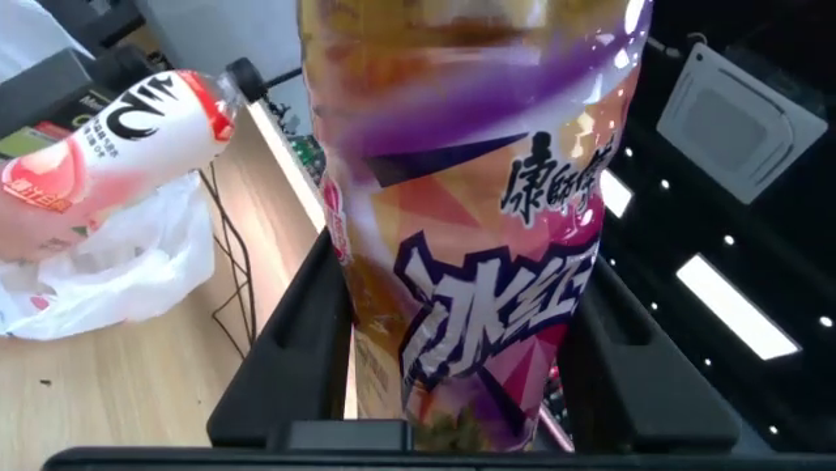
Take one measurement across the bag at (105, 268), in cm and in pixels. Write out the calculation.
True span ≈ 6.5 cm
Edges: (90, 237), (130, 320)
Apparent span = √((130 − 90)² + (320 − 237)²) = 92 px
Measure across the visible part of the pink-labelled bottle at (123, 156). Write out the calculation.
True span ≈ 5.7 cm
Edges: (98, 113), (145, 193)
Apparent span = √((145 − 98)² + (193 − 113)²) = 93 px
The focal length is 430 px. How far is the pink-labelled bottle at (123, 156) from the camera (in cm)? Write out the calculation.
Depth = focal length × true span ÷ apparent span = 430 × 5.7 ÷ 93 = 26.4 cm
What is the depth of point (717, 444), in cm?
6.4
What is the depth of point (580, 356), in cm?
8.8
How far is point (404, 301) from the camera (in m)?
0.082
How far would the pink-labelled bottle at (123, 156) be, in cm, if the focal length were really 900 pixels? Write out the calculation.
Depth = focal length × true span ÷ apparent span = 900 × 5.7 ÷ 93 = 55.2 cm
